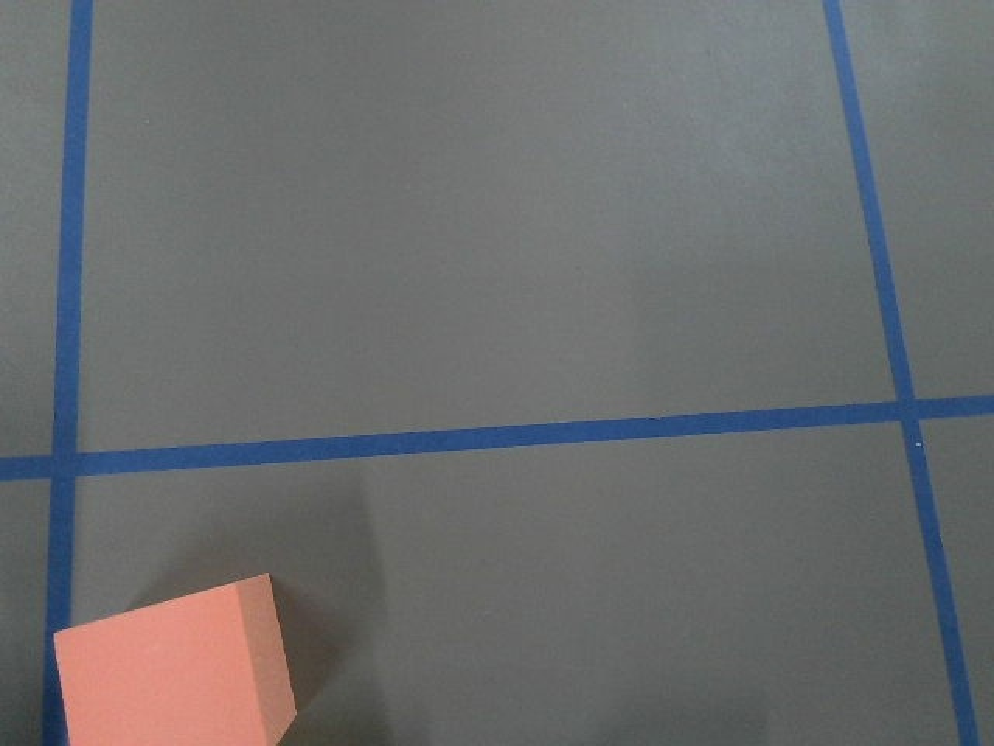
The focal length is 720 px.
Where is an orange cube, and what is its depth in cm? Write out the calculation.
Pixel: (171, 661)
Opposite edges: (63, 701), (285, 656)
Span in the image = √((285 - 63)² + (701 - 656)²) = 227 px
Physical span ≈ 8.2 cm
Depth = focal length × physical span / span in the image = 720 × 8.2 / 227 = 26.0 cm
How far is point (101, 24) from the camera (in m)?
0.356
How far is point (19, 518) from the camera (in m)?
0.309
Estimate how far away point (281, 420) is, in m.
0.331
